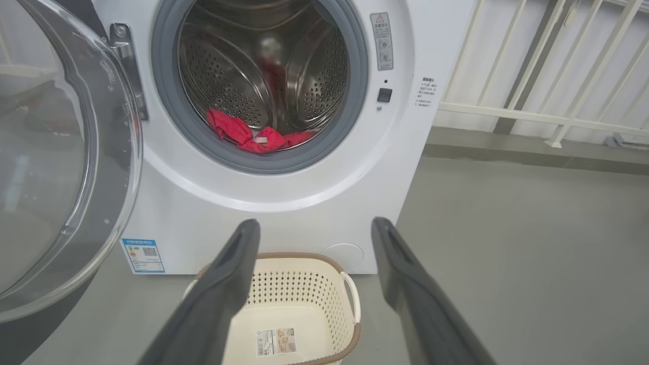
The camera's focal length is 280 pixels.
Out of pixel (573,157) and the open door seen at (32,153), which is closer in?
The open door seen at (32,153)
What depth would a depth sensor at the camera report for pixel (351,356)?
56.5 cm
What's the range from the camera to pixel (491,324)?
67.2 cm
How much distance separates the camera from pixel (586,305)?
76.0 cm
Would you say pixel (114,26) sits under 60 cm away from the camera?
Yep
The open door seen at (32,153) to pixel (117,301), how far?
46.8 cm
